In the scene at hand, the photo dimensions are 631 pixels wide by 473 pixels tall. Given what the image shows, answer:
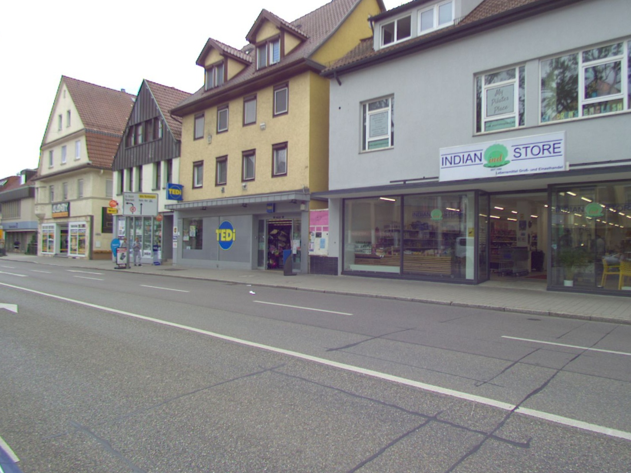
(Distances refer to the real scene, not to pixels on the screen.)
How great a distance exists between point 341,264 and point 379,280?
6.73ft

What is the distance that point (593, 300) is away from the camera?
395 inches

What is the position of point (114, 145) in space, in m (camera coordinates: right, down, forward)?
(-16.39, -7.26, 35.79)

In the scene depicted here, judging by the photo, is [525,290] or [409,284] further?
[409,284]

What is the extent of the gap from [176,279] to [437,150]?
457 inches

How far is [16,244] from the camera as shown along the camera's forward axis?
175 ft

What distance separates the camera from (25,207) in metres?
56.1

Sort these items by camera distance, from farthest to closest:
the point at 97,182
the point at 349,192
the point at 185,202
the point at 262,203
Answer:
the point at 97,182 > the point at 185,202 > the point at 262,203 > the point at 349,192

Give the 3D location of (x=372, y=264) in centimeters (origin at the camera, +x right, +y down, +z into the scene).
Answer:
(226, 107, 1697)

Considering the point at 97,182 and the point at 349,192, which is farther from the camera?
the point at 97,182

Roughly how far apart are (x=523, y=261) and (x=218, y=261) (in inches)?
567

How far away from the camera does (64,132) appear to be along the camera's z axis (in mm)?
38307

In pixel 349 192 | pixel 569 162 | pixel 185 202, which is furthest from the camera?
pixel 185 202

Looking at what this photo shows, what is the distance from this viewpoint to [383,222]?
19252 millimetres

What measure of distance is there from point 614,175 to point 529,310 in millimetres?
4460

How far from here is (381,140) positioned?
16.0 metres

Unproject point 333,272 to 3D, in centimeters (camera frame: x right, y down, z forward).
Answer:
(72, 138, 1724)

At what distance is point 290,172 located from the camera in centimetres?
1909

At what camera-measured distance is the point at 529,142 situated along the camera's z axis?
1141 centimetres

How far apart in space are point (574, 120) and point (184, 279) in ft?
49.4

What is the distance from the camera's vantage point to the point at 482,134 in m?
13.2

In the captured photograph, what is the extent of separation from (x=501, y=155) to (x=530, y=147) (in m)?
0.74

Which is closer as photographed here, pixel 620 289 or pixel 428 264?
pixel 620 289
